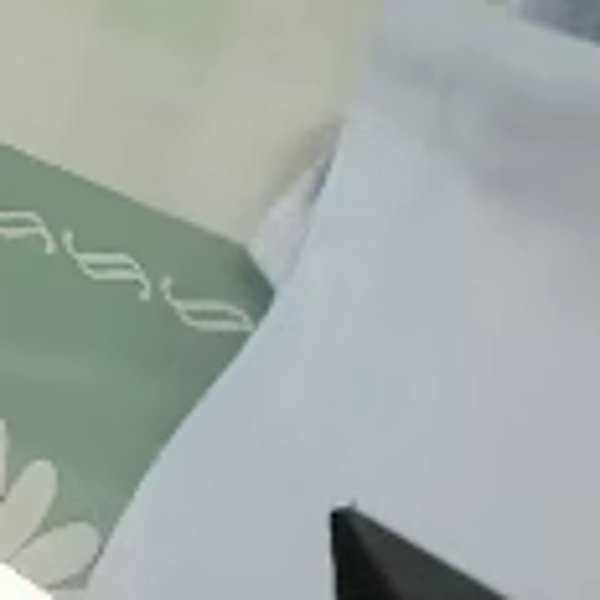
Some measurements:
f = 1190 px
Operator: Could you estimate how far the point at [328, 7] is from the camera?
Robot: Roughly 26.5 centimeters from the viewpoint.
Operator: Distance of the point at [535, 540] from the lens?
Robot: I'd estimate 24.1 centimeters.
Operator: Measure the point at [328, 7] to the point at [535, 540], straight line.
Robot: The distance is about 12.1 centimeters.
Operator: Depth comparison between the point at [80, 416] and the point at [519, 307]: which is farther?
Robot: The point at [80, 416] is the more distant one.
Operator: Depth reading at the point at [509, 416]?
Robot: It's 24.3 centimeters away.
